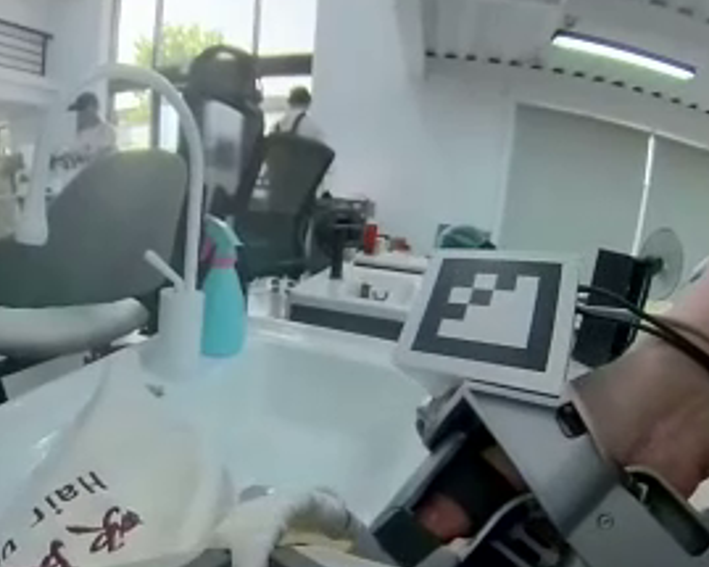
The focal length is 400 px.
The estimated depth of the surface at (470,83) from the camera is four hundred forty-four centimetres.
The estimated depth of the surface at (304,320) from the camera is one hundred eleven centimetres.
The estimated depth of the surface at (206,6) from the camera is five hundred seventeen centimetres.
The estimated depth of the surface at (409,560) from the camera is thirteen centimetres.
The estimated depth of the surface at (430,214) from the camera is four hundred seventy-two centimetres.
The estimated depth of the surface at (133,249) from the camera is sixty-four centimetres.
